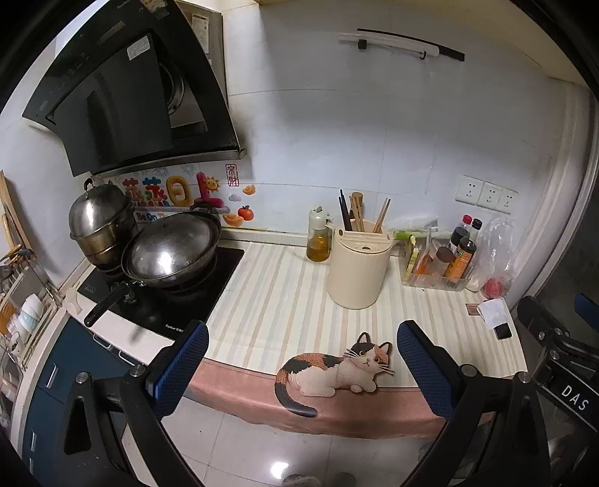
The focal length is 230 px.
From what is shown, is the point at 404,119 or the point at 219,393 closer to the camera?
the point at 219,393

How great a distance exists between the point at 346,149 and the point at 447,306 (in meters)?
0.557

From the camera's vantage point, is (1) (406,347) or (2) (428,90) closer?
(1) (406,347)

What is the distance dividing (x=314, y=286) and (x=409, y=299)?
0.961 feet

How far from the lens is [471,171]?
524 mm

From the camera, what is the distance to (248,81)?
0.485 meters

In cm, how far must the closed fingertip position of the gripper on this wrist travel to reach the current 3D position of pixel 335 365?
42.7

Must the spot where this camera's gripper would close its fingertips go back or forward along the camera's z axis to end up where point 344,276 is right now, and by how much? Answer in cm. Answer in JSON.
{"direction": "forward", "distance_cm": 41.5}

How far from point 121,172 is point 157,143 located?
0.443 m

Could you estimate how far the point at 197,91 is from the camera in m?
0.386

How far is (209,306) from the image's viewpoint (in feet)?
2.002

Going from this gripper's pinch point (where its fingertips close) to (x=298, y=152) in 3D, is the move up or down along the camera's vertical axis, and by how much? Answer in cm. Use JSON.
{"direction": "up", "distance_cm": 32.7}

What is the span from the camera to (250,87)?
49.7 centimetres

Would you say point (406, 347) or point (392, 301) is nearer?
point (406, 347)

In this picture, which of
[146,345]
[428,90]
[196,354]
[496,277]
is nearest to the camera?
[196,354]

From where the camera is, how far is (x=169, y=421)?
0.869 meters

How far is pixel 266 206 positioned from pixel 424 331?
62.5 cm

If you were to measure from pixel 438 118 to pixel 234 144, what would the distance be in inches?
21.89

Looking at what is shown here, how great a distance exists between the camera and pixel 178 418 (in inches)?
35.18

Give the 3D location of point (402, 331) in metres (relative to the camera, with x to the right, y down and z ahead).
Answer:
(0.052, 0.040, 0.107)

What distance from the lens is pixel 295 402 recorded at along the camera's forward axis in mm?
418

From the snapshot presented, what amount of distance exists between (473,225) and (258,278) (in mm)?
672

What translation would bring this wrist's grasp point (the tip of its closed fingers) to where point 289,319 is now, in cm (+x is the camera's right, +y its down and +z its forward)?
(-3.4, 13.5, 45.9)

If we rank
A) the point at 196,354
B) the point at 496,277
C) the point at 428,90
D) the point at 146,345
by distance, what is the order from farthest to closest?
the point at 496,277
the point at 146,345
the point at 428,90
the point at 196,354

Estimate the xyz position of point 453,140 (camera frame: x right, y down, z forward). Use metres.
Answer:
(0.426, -0.322, 0.485)

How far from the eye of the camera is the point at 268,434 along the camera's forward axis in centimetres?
89.6

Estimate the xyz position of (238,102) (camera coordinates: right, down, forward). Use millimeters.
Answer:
(-180, -432, 530)
